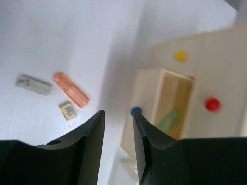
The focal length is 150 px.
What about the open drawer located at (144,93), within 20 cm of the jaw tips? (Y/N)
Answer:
Y
